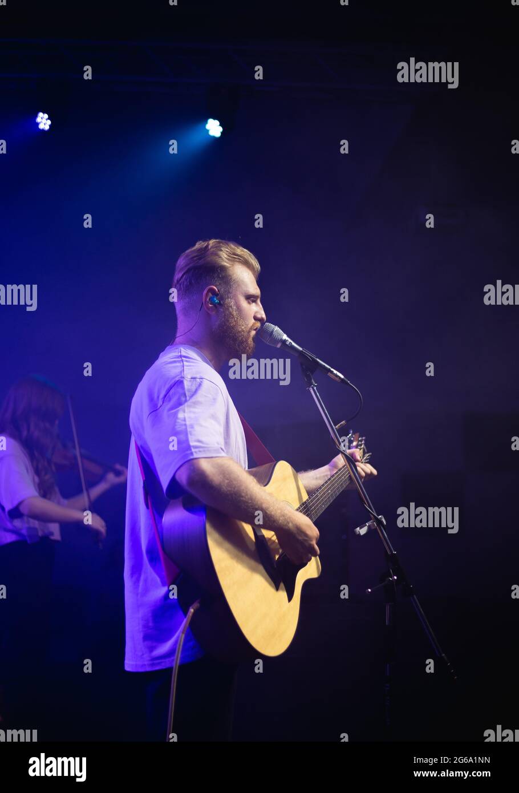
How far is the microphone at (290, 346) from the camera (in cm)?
236.9
